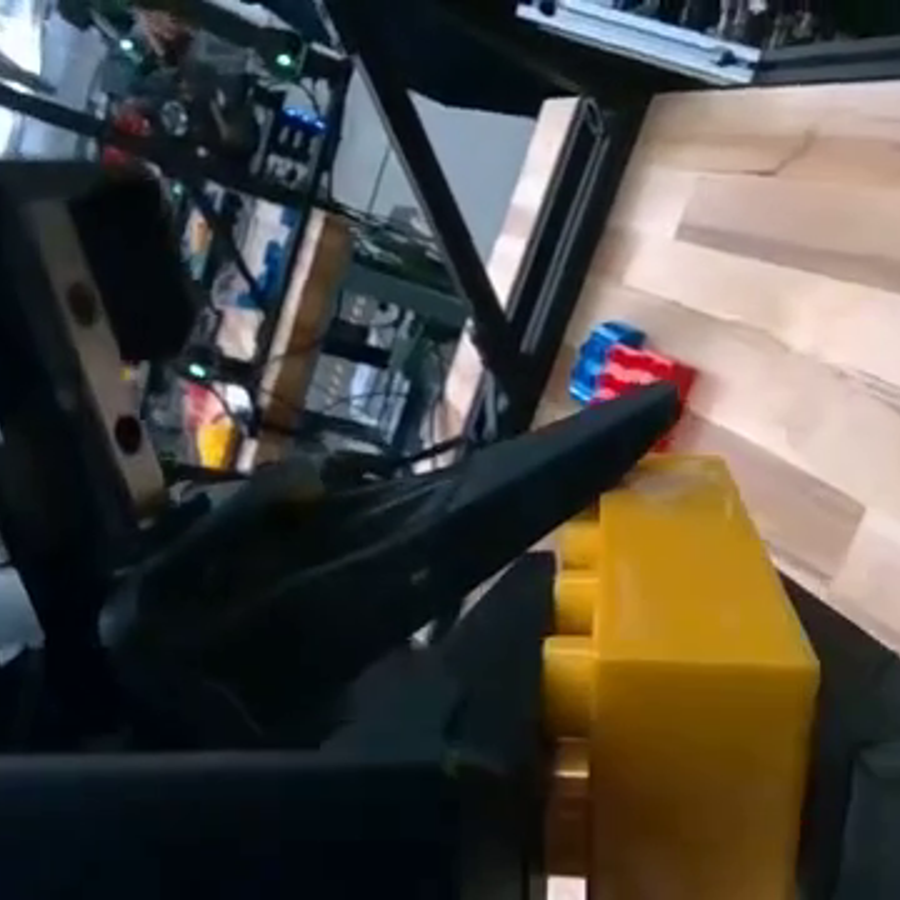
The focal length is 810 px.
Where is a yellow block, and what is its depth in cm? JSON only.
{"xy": [696, 698], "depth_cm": 6.7}
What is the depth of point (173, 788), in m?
0.034
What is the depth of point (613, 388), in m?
0.488
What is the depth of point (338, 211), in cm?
152.1
